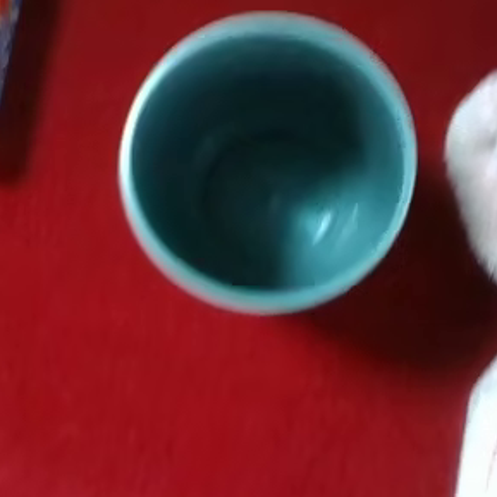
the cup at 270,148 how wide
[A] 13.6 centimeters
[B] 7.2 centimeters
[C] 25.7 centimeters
[B]
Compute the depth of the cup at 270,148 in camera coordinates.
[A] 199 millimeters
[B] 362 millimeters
[B]
